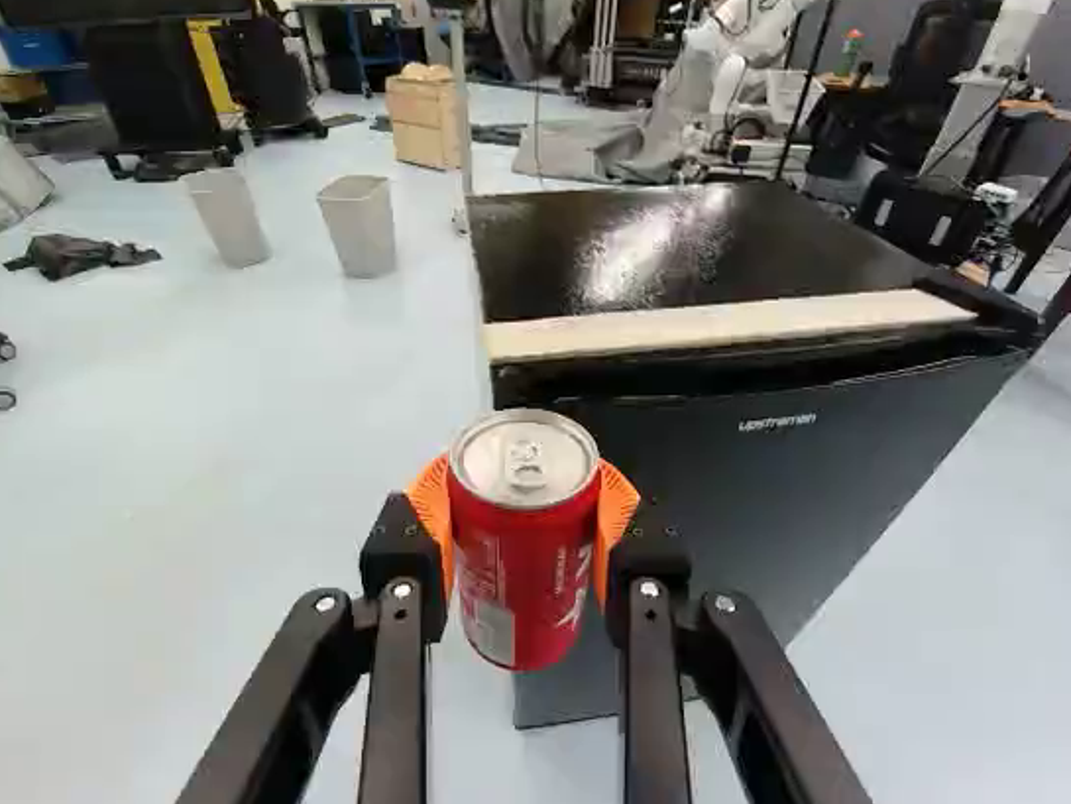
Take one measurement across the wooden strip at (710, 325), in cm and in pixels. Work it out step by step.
Physical size ≈ 42.4 cm
Edges: (486, 344), (954, 306)
Apparent size = √((954 − 486)² + (344 − 306)²) = 470 px
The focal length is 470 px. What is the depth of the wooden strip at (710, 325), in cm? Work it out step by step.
Depth = focal length × physical size / apparent size = 470 × 42.4 / 470 = 42.4 cm
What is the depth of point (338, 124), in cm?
484.5
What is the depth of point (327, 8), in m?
5.568
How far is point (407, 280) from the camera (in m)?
2.187
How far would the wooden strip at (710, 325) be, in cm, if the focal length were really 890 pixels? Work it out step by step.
Depth = focal length × physical size / apparent size = 890 × 42.4 / 470 = 80.3 cm
